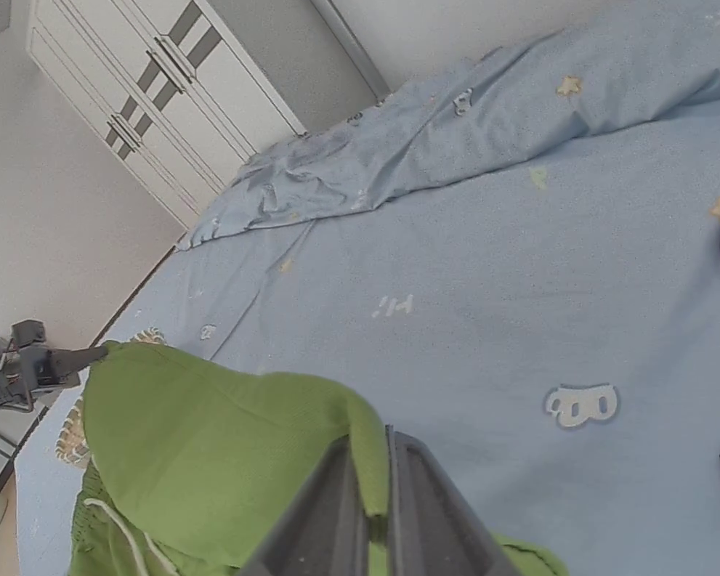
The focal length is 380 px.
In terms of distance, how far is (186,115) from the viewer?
1.506 meters

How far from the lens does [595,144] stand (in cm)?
37.8

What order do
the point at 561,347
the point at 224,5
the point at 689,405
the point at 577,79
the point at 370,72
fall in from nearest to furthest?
the point at 689,405 < the point at 561,347 < the point at 577,79 < the point at 224,5 < the point at 370,72

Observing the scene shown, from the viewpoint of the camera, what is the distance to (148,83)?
1.428 m

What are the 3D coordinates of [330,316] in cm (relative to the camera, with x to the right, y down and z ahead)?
(-3.7, 3.6, 47.4)

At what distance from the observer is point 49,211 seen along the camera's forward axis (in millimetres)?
2419

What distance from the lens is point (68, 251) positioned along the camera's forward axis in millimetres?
2571

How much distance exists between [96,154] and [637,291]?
351.1 cm

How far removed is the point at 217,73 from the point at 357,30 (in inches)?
24.88

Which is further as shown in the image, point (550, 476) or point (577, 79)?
point (577, 79)

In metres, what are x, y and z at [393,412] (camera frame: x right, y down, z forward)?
(0.028, 0.108, 0.321)

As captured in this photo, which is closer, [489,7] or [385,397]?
[385,397]

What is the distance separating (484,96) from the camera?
20.02 inches

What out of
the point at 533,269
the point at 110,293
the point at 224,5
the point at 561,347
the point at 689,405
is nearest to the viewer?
the point at 689,405

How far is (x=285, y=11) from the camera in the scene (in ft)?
4.069

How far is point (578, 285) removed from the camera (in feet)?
0.939

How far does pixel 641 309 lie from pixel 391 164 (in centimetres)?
44.6

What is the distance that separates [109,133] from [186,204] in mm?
663

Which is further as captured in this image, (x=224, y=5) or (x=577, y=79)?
(x=224, y=5)

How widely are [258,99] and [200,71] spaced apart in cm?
28.1

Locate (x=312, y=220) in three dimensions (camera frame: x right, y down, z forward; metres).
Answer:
(-0.096, -0.133, 0.734)

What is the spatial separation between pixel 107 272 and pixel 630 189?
3.449 metres

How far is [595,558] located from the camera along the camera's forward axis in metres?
0.164
